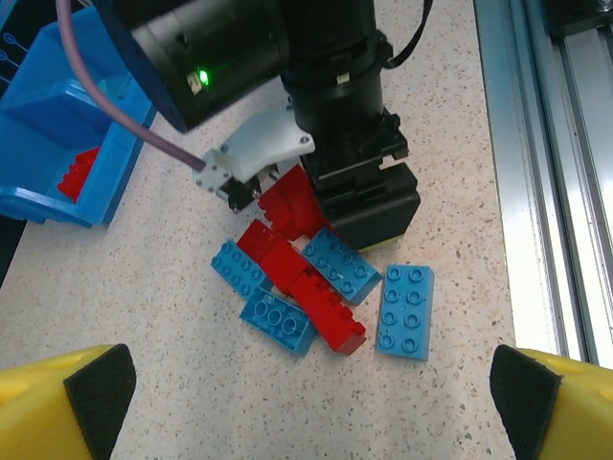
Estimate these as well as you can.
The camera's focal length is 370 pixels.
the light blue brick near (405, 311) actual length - 63 mm
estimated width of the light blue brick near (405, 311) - 34 mm
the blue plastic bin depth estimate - 548 mm
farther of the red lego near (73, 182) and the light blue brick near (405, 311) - the red lego
